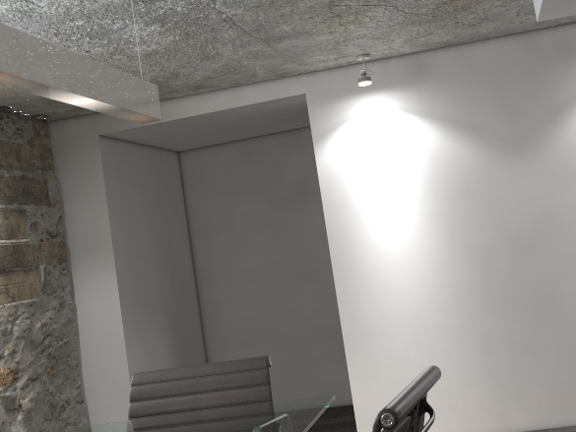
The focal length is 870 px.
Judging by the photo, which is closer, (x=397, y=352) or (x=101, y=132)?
(x=397, y=352)

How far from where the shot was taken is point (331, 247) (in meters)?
4.98

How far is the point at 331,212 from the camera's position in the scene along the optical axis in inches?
196

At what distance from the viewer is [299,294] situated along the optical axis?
6.42 m

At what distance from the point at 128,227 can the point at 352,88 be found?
5.55ft

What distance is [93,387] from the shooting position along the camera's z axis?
5.30m

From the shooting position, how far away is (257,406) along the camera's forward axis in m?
2.68

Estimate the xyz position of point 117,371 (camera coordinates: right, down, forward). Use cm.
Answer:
(-100, 91, 527)

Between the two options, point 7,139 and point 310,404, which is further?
point 7,139

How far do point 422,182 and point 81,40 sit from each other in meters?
2.09

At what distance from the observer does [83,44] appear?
373 cm

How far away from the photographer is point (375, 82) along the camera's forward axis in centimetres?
492

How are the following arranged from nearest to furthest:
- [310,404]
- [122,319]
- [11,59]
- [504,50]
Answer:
[11,59] → [310,404] → [504,50] → [122,319]

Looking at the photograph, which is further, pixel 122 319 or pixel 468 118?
pixel 122 319

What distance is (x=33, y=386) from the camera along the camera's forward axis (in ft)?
15.5

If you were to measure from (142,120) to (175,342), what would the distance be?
3.49 metres

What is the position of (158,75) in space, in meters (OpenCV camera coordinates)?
(-0.67, -0.73, 4.51)

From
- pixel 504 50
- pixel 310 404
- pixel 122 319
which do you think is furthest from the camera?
pixel 122 319

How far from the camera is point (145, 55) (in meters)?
4.06

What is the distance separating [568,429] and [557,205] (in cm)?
119

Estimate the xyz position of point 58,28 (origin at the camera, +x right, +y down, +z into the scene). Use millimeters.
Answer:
(-896, -737, 3426)

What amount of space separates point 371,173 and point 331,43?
0.89 metres

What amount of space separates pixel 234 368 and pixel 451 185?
2350mm
